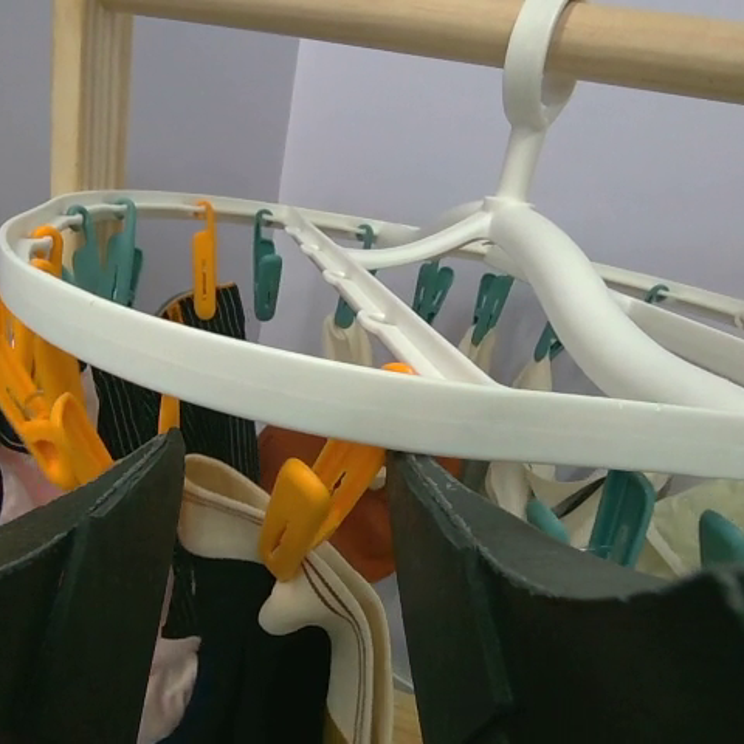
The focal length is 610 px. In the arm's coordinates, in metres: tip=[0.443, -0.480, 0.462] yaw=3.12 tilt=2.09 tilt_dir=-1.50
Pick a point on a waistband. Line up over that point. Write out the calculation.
Waistband: pixel (349, 620)
Spot straight below the gripper: (266, 554)
Gap right in the picture: about 0.026 m
Gap up in the picture: about 0.002 m
Picture right, in the arm's axes = (cos(yaw), sin(yaw)) = (cos(3.12), sin(3.12)) = (-1.000, 0.022)
Picture up, in the arm's axes = (-sin(yaw), cos(yaw)) = (-0.022, -1.000)
Move = gap right * picture right + gap up * picture up = 0.026 * (-1.000, 0.022) + 0.002 * (-0.022, -1.000) = (-0.026, -0.001) m
New position = tip + move = (0.443, -0.480) + (-0.026, -0.001) = (0.417, -0.481) m
Distance to move = sqrt((-0.026)^2 + (-0.001)^2) = 0.026 m
Lined up already (within 0.02 m)? 0.026 >= 0.02, so no
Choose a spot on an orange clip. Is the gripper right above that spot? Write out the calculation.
Orange clip: pixel (310, 506)
Spot straight below the gripper: (266, 554)
Gap right in the picture: about 0.008 m
Gap up in the picture: about -0.012 m, ignoring height (the point only appears above the landing spot because of the viewpoint)
Picture right, in the arm's axes = (cos(yaw), sin(yaw)) = (cos(3.12), sin(3.12)) = (-1.000, 0.022)
Picture up, in the arm's axes = (-sin(yaw), cos(yaw)) = (-0.022, -1.000)
Move = gap right * picture right + gap up * picture up = 0.008 * (-1.000, 0.022) + (-0.012) * (-0.022, -1.000) = (-0.008, 0.012) m
New position = tip + move = (0.443, -0.480) + (-0.008, 0.012) = (0.435, -0.468) m
Distance to move = sqrt((-0.008)^2 + 0.012^2) = 0.014 m
Lined up (within 0.02 m)? 0.014 < 0.02, so yes
